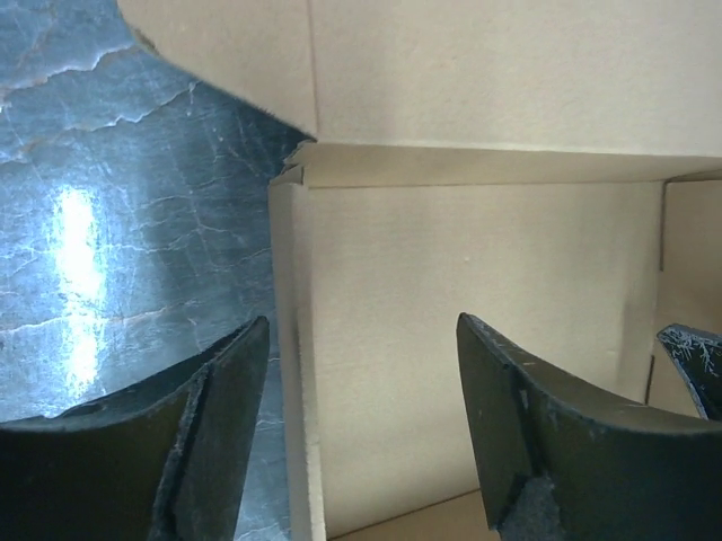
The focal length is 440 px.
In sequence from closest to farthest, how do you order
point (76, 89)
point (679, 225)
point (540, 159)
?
point (76, 89), point (540, 159), point (679, 225)

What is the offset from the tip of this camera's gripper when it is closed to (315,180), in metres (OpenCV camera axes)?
(-0.020, -0.057, 0.036)

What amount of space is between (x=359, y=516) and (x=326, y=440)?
0.050m

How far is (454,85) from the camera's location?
151 mm

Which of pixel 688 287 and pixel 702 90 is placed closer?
pixel 702 90

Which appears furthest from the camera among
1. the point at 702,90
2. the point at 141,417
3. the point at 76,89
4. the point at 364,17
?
the point at 702,90

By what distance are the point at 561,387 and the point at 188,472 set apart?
0.075m

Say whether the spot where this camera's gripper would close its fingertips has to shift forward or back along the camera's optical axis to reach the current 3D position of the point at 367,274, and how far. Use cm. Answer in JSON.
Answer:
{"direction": "forward", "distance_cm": 6.3}

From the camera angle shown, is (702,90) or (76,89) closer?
(76,89)

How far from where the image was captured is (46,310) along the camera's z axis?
165 mm

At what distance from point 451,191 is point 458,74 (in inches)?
3.03

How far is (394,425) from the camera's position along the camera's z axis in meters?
0.230

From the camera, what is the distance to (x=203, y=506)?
9.3 centimetres

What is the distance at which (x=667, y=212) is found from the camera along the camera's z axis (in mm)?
283

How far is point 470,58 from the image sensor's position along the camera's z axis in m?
0.154

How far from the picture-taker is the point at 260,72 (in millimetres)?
116

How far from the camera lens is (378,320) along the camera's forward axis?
0.716ft

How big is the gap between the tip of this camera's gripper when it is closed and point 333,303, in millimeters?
61

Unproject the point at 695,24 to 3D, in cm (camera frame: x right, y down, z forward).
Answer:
(15.0, -11.4, 20.1)

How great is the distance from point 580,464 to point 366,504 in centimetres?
19.3

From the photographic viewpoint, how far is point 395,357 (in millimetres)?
225

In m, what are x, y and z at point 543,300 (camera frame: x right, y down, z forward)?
(0.102, 0.016, 0.257)

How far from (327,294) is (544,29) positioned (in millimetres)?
140

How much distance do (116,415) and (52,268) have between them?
0.401 ft

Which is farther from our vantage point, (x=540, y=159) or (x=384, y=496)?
(x=384, y=496)

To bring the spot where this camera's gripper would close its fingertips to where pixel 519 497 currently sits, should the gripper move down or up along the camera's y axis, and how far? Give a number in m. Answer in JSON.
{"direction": "down", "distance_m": 0.029}

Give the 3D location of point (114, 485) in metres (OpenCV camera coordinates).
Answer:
(-0.035, 0.030, 0.061)
